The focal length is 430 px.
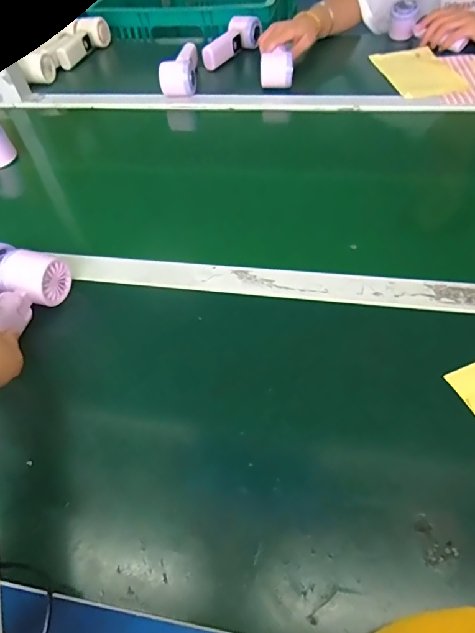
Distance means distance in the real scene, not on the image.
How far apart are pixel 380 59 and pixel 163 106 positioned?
0.435m

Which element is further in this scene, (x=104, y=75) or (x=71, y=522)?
(x=104, y=75)

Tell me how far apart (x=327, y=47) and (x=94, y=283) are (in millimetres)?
870

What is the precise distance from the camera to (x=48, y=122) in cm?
90.1

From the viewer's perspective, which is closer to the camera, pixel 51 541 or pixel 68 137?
pixel 51 541

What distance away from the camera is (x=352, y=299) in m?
0.457

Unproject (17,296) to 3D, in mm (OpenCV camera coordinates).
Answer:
(-228, -20, 441)

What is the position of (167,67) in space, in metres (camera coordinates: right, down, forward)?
(-0.126, -0.450, 0.771)

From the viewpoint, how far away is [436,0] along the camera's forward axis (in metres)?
0.925

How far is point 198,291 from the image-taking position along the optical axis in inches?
19.15

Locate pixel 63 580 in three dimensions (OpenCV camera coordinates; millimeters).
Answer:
(-150, 228, 370)

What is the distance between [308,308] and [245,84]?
28.45 inches

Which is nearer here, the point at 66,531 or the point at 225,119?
the point at 66,531

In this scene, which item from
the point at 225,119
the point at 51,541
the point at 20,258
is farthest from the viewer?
the point at 225,119

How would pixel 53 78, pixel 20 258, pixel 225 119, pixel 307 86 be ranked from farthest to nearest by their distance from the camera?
1. pixel 307 86
2. pixel 53 78
3. pixel 225 119
4. pixel 20 258

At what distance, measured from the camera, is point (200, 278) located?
491 mm

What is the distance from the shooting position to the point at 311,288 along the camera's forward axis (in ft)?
1.538

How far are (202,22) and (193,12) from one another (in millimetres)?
32

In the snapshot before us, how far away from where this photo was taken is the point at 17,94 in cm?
83.0

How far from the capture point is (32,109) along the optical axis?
2.835 ft

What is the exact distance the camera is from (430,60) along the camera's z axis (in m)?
0.840

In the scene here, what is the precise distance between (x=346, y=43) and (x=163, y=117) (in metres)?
0.497

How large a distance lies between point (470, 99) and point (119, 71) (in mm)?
788
